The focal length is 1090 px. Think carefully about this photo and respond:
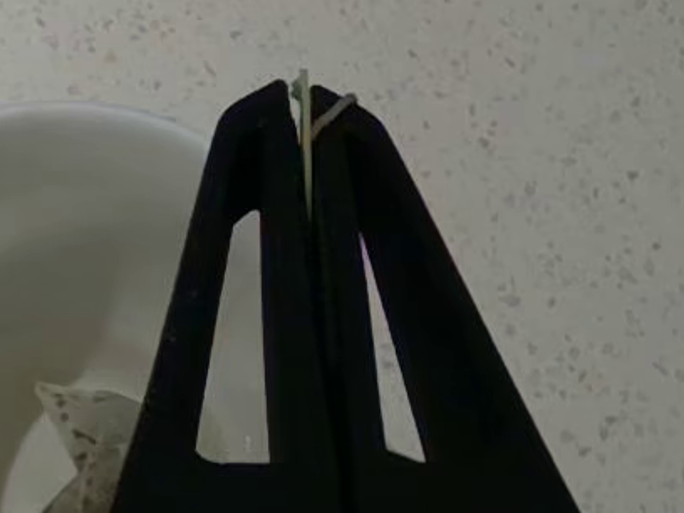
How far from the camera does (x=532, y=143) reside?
33.2cm

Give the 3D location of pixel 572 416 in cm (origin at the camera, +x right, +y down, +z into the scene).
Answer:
(5.8, 4.0, 29.1)

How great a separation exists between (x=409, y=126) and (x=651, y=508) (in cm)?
12.1

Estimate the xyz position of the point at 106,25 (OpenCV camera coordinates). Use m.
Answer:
(-0.070, -0.069, 0.317)

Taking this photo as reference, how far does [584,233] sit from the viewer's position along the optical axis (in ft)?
1.051

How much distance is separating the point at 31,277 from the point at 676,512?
0.576 ft

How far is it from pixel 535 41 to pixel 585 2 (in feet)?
0.091

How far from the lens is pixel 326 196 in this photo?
10.8 cm

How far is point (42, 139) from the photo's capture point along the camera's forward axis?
18.4 centimetres

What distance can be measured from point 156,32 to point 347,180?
0.225m

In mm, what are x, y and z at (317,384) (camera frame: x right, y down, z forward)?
(-2, 10, 89)

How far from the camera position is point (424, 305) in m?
0.102

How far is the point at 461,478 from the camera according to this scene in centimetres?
8.3

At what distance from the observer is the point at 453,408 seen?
9.3cm

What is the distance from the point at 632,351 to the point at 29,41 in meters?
0.189

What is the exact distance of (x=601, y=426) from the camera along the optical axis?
0.956 feet

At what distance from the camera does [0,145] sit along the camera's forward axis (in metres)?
0.181
